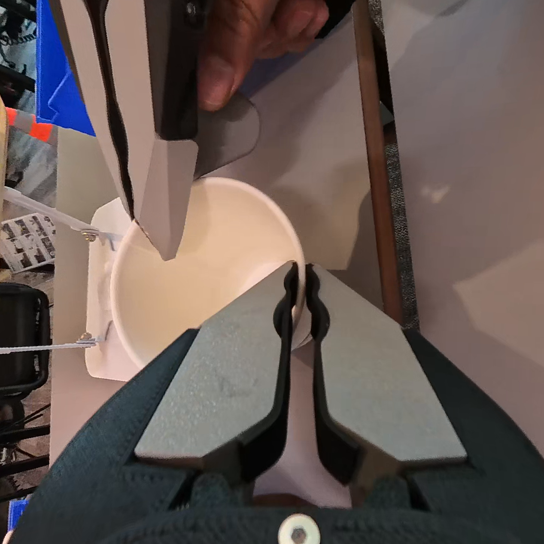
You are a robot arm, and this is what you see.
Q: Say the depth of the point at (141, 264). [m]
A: about 0.17 meters
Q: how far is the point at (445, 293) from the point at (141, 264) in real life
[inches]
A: about 6 inches
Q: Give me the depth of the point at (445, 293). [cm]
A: about 18 centimeters
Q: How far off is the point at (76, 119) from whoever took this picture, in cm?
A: about 38 centimeters
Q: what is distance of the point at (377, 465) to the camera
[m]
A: about 0.06 meters
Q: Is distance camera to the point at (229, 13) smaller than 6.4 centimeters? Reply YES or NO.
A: NO
